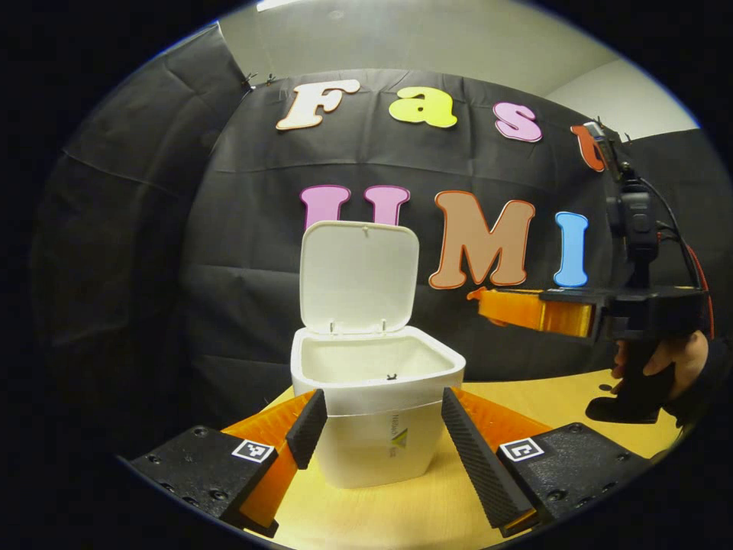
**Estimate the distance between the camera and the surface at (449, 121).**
596mm

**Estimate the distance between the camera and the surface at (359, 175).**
625mm

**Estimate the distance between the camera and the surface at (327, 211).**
650mm

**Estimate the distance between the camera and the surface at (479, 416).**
96mm

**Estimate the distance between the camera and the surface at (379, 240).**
362mm

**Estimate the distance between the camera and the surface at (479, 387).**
574mm

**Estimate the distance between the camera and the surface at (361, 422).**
198mm

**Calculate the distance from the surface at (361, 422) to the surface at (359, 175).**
645mm

